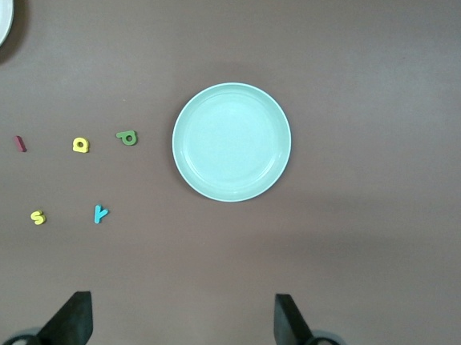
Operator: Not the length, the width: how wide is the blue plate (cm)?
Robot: about 19.8 cm
